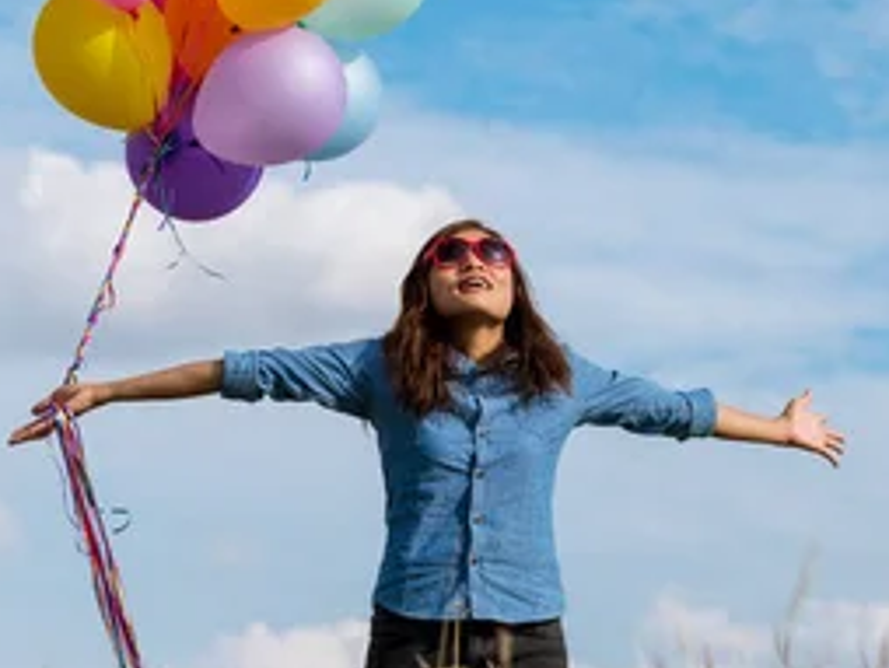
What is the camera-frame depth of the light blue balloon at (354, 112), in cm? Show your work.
Opposite edges: (367, 57), (328, 162)
Real size across the line of sight: about 35.7 cm
Apparent size = sqrt((367 - 328)^2 + (162 - 57)^2) = 112 px
Focal length: about 2400 px
Distance from the camera = focal length * real size / apparent size = 2400 * 35.7 / 112 = 765.0 cm
